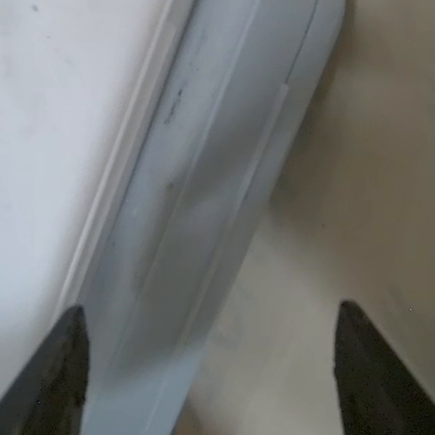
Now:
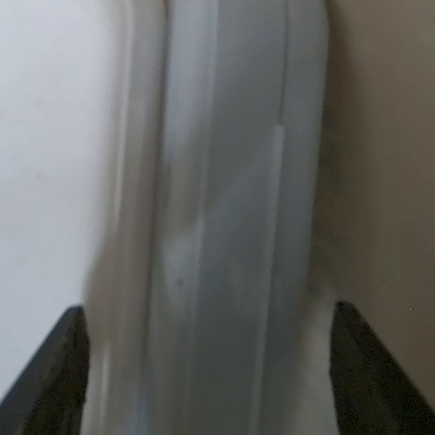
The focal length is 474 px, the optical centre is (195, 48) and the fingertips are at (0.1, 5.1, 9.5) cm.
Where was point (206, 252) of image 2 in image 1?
[198, 166]
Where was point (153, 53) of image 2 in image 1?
out of view
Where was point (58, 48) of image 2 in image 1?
out of view
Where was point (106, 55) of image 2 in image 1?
out of view
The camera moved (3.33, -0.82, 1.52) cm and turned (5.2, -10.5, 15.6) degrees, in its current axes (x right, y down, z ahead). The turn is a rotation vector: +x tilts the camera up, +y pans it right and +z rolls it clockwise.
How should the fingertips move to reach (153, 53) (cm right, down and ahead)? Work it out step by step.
In image 1: out of view, so can't triangulate
Estimated depth ≈ 10.4 cm
Right of the camera = (x − centre x) × depth ÷ focal length = (153 − 195) × 10.4 ÷ 474 = -0.9 cm
Down from the camera = (y − centre y) × depth ÷ focal length = (53 − 48) × 10.4 ÷ 474 = 0.1 cm
From the fingertips = (right, down, depth) − fingertips = (-0.9, 0.1, 10.4) − (0.1, 5.1, 9.5) = (-1.0, -5.0, 0.9) cm
Would the fingertips close on that exact spot? no
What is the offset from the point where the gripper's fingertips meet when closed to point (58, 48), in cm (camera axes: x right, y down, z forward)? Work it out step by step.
In image 1: out of view, so can't triangulate
Estimated depth ≈ 10.2 cm
Right of the camera = (x − centre x) × depth ÷ focal length = (58 − 195) × 10.2 ÷ 474 = -2.9 cm
Down from the camera = (y − centre y) × depth ÷ focal length = (48 − 48) × 10.2 ÷ 474 = 0.0 cm
From the fingertips = (right, down, depth) − fingertips = (-2.9, 0.0, 10.2) − (0.1, 5.1, 9.5) = (-3.0, -5.1, 0.7) cm
Would the fingertips close on that exact spot? no
